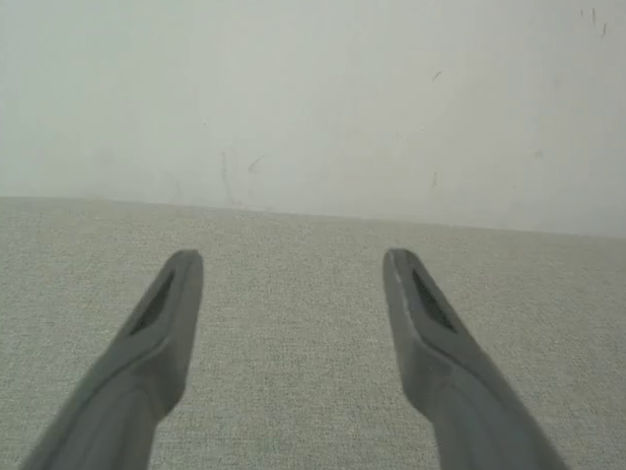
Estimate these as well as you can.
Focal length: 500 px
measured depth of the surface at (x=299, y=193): 633 mm
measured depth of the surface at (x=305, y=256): 392 mm
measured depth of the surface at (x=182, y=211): 456 mm
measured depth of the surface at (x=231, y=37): 524 mm
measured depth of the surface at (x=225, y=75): 547 mm
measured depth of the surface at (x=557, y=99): 579 mm
